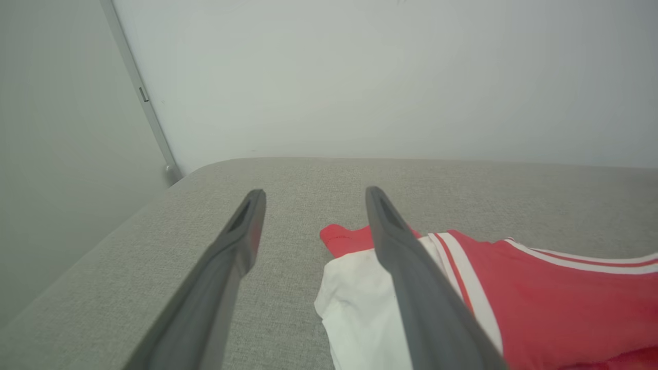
[request] Give the 3D distance separating the plain pale wall at (390, 77) and the thin grey metal strip at (139, 93). No need to be exact.
[reply] 62 centimetres
[request] What's the spatial distance between point (289, 112) and point (114, 351)? No need to be exact.
[reply] 52 centimetres
[request] Say whether the thin grey metal strip at (139, 93) sits closer to the lens than the plain pale wall at (390, 77) does.
[reply] No
[request] Estimate depth: point (171, 111). No need to be exact.
[reply] 67 centimetres
[request] I'd like to know how much farther point (62, 18) is than point (177, 339) from where the camera is. No need to be exact.
[reply] 39 centimetres
[request] Which of point (114, 351) or point (358, 211) is the shorter distance from the camera?
[reply] Point (114, 351)
[request] I'm trying to tell which is farther from the camera, point (289, 112) or point (294, 35).
[reply] Point (289, 112)
